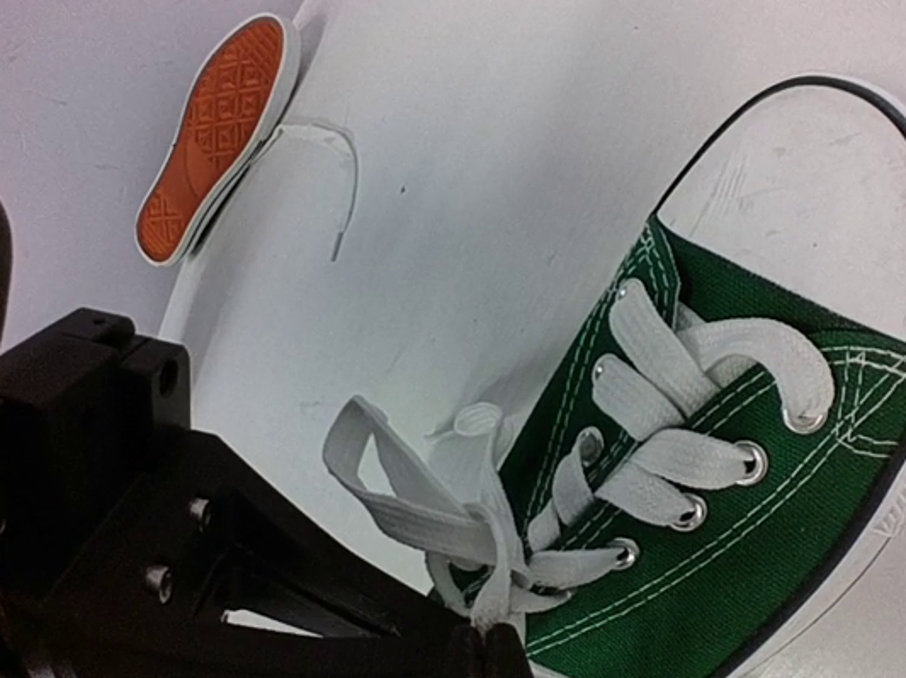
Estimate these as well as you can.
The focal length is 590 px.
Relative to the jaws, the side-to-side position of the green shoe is 2.2 inches to the right.
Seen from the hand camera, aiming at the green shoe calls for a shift up.
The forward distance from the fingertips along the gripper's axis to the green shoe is 0.8 inches.
